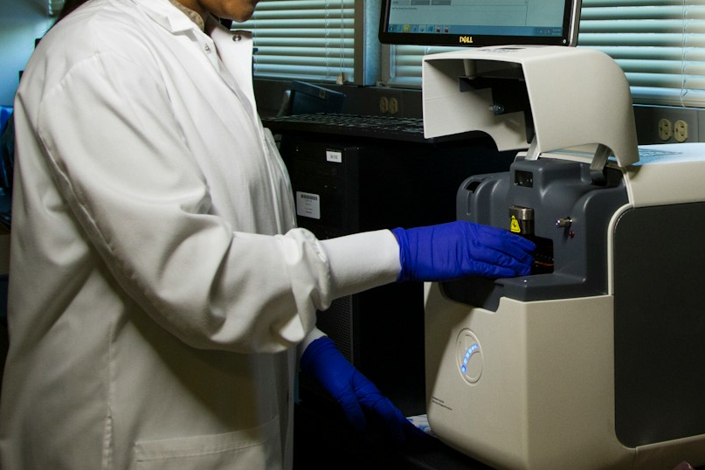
The camera depth at the blue nitrile glove @ 461,252 is 1.98 m.
The actual distance between point 158,154 and the blue nitrile glove @ 461,252 is close to 0.35 m.
Point 225,176 lies at roughly 1.96 m from the camera.
